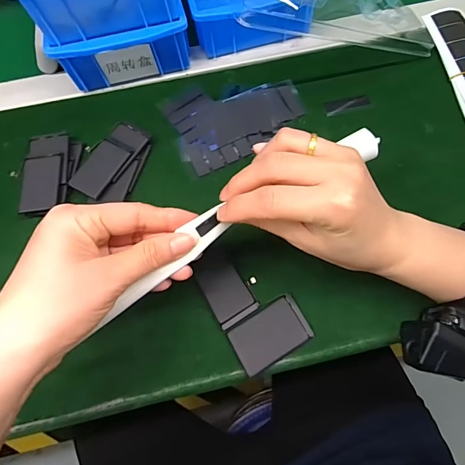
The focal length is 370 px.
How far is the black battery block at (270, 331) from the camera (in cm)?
28.5
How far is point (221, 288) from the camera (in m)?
0.300
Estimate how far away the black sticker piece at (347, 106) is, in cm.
38.4
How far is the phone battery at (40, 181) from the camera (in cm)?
33.8
